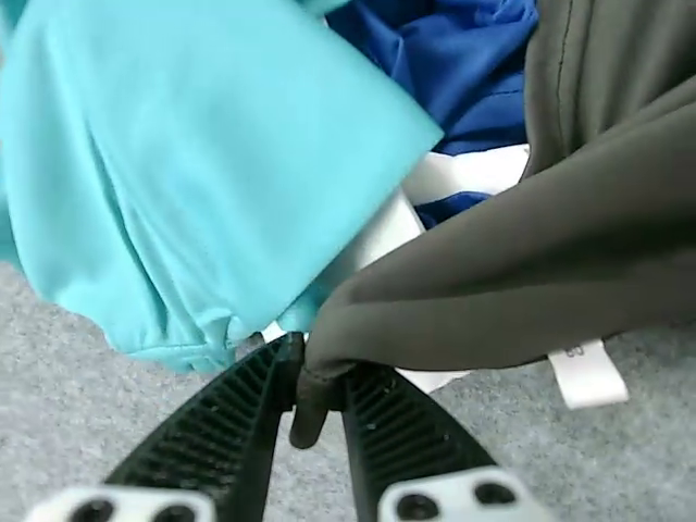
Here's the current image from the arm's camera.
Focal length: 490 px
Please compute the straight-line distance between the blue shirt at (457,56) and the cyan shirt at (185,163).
8.6 cm.

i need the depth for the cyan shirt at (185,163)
13.6 cm.

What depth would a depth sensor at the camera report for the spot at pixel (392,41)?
14.1 cm.

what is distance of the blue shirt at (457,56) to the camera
14.9 cm.

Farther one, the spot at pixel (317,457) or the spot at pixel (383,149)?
The spot at pixel (317,457).

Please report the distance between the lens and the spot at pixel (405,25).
15.7 cm.

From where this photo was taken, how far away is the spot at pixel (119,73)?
13.7 cm.

